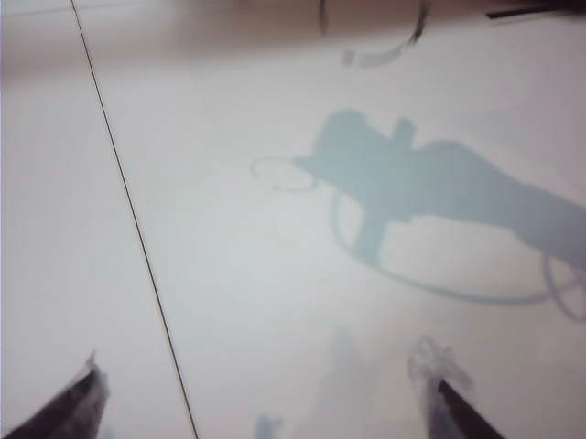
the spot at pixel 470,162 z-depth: 16.1 in
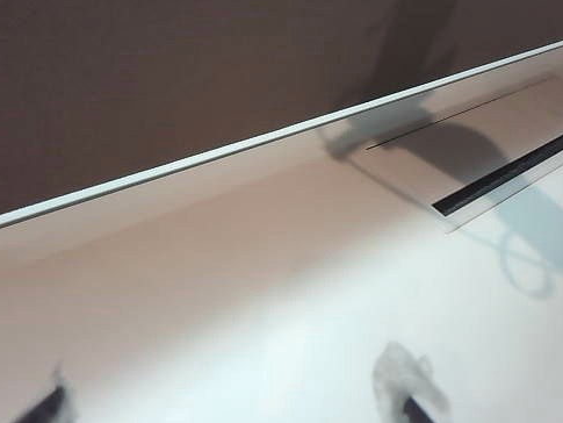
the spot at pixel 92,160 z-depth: 12.6 in
